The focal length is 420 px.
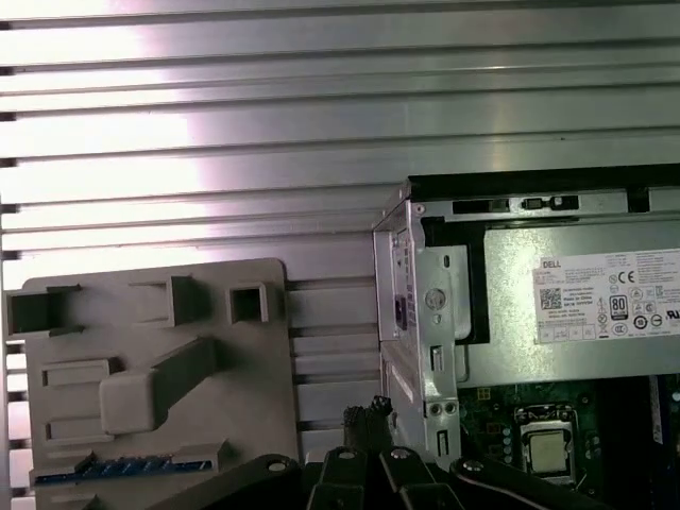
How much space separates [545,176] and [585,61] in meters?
0.257

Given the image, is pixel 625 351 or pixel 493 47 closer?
pixel 625 351

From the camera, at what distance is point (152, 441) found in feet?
1.130

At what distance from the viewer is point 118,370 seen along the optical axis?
0.345 m

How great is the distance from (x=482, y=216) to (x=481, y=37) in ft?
0.830

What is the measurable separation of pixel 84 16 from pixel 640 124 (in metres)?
0.497

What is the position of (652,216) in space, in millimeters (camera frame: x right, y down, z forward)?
(156, -22, 206)

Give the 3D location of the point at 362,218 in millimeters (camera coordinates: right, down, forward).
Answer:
(21, -36, 360)

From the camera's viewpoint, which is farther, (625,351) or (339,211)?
(339,211)

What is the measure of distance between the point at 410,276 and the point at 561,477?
265mm

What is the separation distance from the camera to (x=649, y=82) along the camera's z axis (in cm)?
37.2

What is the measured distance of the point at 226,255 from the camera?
14.04 inches

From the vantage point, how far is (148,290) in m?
0.346

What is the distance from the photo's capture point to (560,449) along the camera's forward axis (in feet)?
1.111

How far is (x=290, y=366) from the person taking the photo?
13.82 inches

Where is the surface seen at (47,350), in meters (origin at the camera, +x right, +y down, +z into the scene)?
(-0.241, 0.074, 0.345)

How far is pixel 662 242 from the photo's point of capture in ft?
0.676

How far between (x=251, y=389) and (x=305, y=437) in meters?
0.061

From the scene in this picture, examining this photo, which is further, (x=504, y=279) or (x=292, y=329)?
(x=292, y=329)

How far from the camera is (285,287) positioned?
0.356m

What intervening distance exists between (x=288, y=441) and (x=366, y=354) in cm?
9.6
